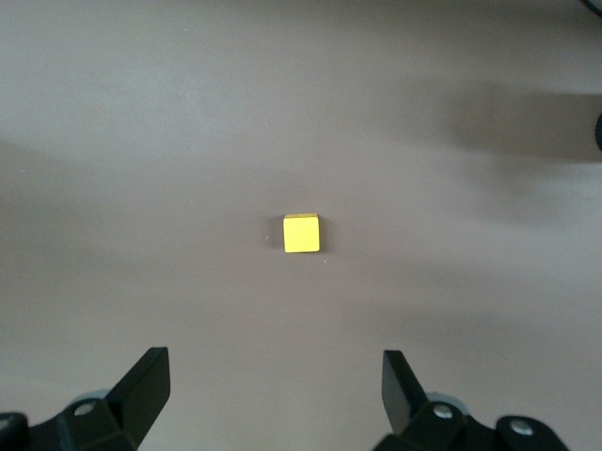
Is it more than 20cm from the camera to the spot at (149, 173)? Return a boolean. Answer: True
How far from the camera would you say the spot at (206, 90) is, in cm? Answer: 54.7cm
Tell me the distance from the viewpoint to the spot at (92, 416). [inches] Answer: 4.1in
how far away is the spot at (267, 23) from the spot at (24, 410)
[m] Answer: 0.776m
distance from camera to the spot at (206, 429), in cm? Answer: 63.3cm
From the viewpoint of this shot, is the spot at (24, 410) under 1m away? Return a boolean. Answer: True
